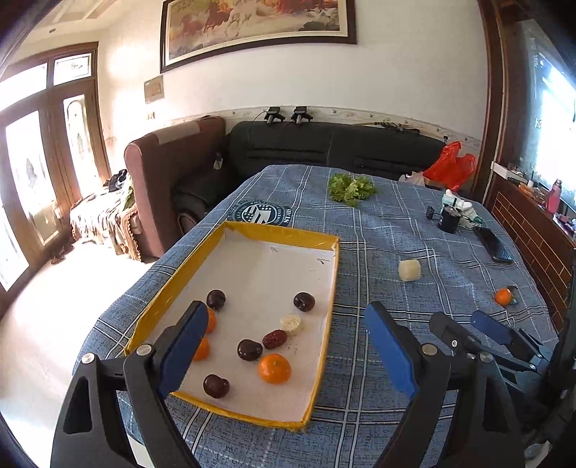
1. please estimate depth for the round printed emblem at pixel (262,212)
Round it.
Roughly 53 centimeters from the viewpoint.
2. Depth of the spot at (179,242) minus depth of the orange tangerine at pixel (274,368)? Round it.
The spot at (179,242) is 23 centimeters farther back.
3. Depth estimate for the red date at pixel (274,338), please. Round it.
The camera is 25 centimeters from the red date at pixel (274,338).
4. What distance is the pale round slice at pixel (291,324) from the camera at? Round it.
27 centimeters, roughly.
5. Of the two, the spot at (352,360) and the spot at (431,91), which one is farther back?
the spot at (431,91)
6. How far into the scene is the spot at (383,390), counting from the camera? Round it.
Depth: 20 centimeters.
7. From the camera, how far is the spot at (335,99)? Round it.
About 145 centimeters from the camera.
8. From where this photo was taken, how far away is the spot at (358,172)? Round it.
Roughly 144 centimeters.
